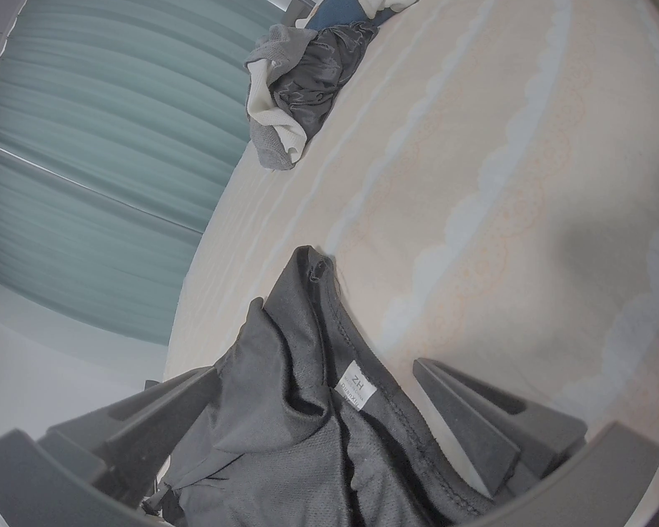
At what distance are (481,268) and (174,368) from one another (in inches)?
36.22

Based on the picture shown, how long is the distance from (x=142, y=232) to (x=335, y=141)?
1863 mm

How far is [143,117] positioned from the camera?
91.2cm

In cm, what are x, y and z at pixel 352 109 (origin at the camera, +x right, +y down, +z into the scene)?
(2.8, -16.9, 20.6)

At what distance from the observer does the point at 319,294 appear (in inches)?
5.37

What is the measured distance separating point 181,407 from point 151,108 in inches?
67.88

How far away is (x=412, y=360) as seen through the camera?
0.086m

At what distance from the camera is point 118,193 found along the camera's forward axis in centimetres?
108.9

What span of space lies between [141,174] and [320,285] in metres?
1.746

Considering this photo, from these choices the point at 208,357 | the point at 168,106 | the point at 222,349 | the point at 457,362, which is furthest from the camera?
the point at 168,106

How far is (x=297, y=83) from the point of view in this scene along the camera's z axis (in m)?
0.221

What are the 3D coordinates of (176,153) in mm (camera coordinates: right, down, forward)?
(-1033, -754, 1149)

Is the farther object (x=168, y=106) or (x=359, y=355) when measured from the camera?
(x=168, y=106)

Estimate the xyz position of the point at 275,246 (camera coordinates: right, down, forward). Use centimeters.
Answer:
(-5.9, -1.9, 23.2)

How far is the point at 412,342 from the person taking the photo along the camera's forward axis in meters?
0.089

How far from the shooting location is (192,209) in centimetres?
141.7

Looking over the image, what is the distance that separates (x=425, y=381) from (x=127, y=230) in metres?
2.036

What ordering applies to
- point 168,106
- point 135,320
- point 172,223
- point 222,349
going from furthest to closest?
point 135,320, point 172,223, point 168,106, point 222,349

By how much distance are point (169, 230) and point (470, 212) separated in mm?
1895

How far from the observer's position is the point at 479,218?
82 mm

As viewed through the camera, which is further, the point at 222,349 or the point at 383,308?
the point at 222,349

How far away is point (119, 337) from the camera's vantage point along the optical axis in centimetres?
165.4

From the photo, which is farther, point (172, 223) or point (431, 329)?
point (172, 223)
